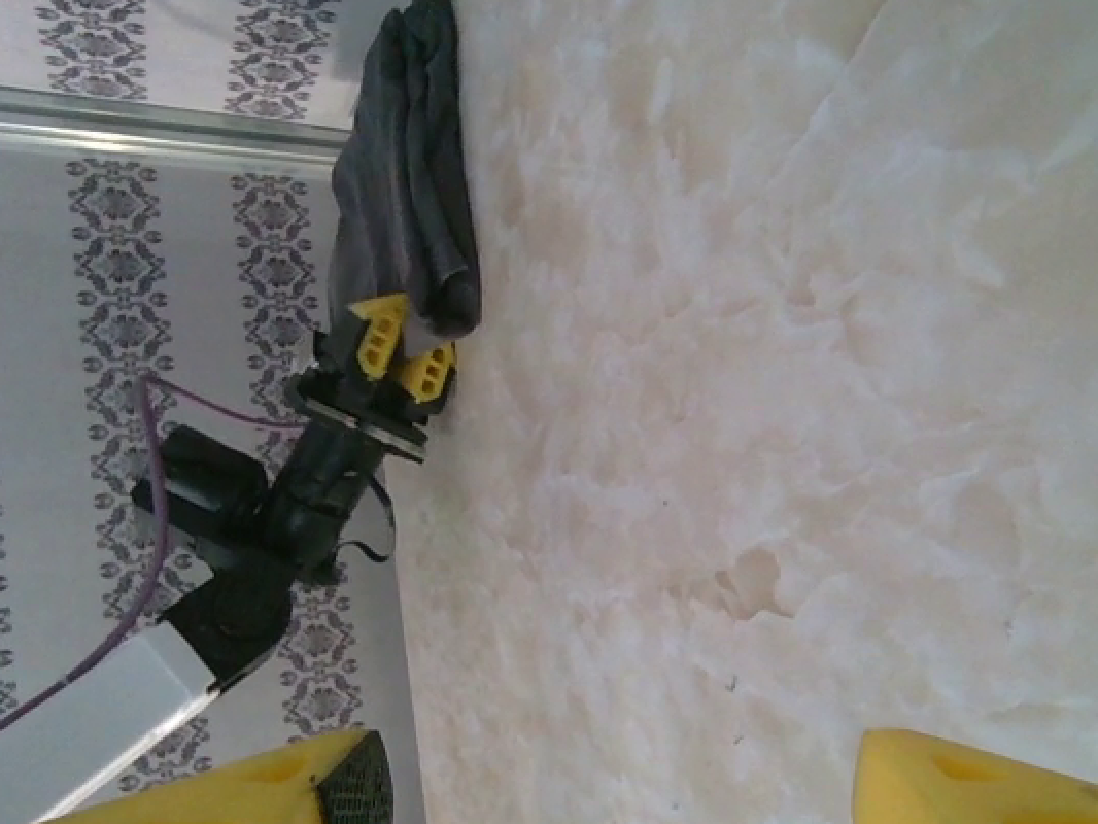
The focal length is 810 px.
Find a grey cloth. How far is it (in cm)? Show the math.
Position in the image: (398, 176)
Edge pixels: (386, 16), (409, 355)
Size in pixels = √((409 - 386)² + (355 - 16)²) = 340 px
Physical size ≈ 21.9 cm
Distance = focal length × physical size / size in pixels = 810 × 21.9 / 340 = 52.2 cm
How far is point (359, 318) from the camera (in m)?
0.519
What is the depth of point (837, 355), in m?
0.263
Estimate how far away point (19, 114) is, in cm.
68.1
